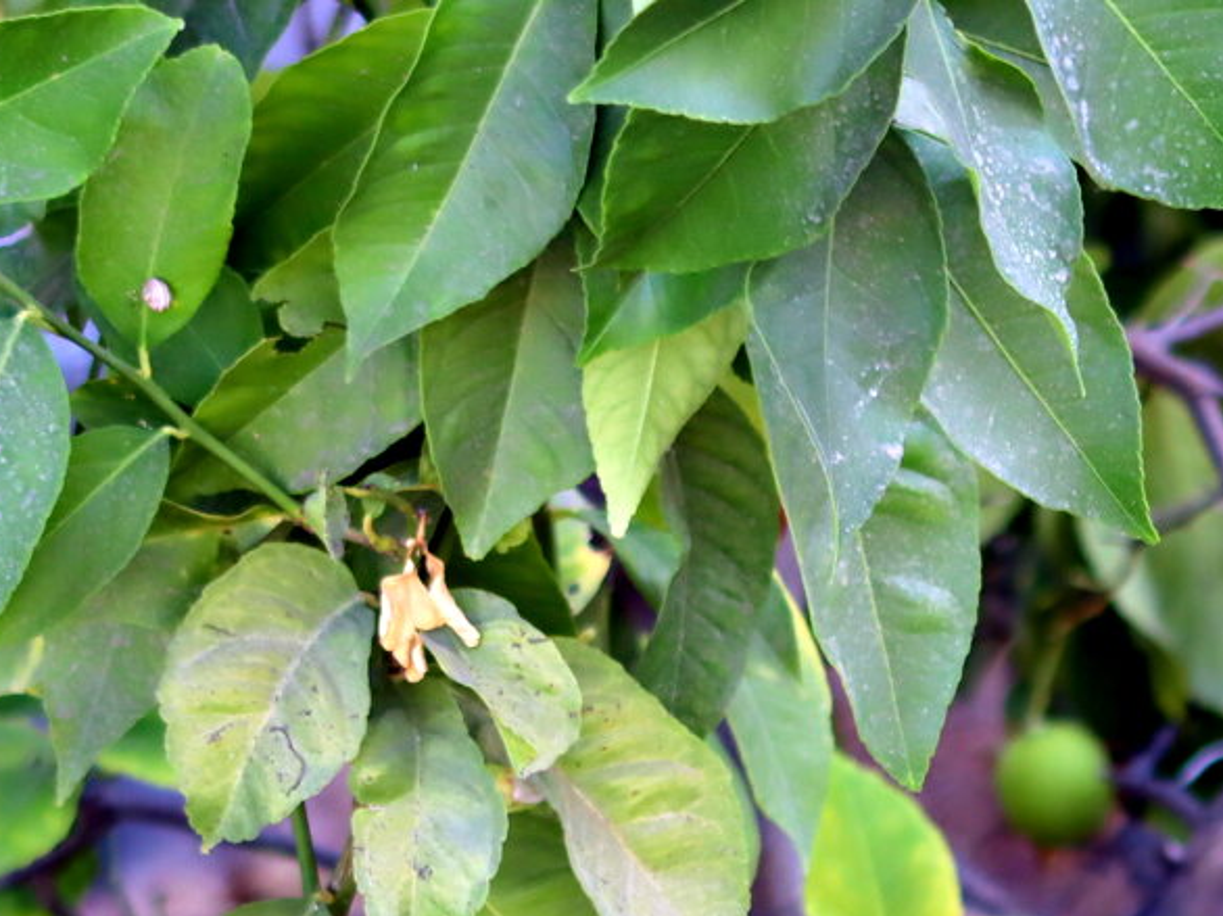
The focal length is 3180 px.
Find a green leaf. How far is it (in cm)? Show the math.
Location: (848, 349)
Edges: (829, 649), (888, 149)
Apparent span = √((888 - 829)² + (649 - 149)²) = 503 px
Physical span ≈ 10.2 cm
Depth = focal length · physical span / apparent span = 3180 · 10.2 / 503 = 64.5 cm
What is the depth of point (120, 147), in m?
0.667
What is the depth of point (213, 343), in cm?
69.5
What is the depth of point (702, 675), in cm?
71.9
